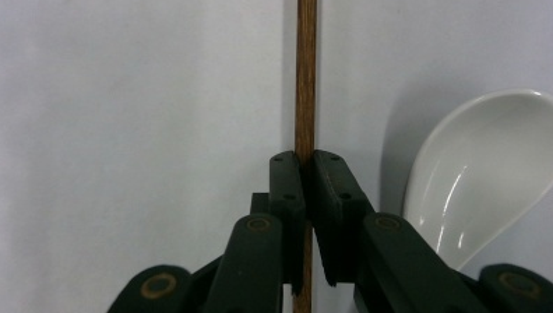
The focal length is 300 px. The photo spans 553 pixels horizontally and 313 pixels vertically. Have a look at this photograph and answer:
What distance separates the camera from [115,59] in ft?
0.363

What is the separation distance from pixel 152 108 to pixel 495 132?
126mm

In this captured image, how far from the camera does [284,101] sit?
111mm

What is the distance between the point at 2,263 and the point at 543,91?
0.718 feet

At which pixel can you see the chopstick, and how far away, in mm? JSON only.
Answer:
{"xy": [305, 92], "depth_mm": 107}

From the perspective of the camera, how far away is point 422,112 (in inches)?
4.30

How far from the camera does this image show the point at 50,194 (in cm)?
11.9

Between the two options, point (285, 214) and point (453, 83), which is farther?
point (453, 83)

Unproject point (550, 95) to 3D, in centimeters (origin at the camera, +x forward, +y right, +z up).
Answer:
(10.7, 9.8, 2.2)

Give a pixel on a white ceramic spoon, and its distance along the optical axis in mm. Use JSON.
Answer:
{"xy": [478, 169], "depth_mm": 111}

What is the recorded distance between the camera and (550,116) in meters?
0.108

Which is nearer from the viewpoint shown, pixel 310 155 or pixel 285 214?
pixel 285 214

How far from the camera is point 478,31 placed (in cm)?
10.5

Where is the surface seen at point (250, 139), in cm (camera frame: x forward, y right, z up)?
(11.3, -1.0, 0.7)

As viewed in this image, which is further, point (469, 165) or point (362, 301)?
point (469, 165)

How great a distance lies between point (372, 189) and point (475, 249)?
0.139ft

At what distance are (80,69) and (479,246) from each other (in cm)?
16.2

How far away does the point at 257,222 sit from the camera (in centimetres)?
6.9

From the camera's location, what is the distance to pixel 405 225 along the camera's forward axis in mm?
67
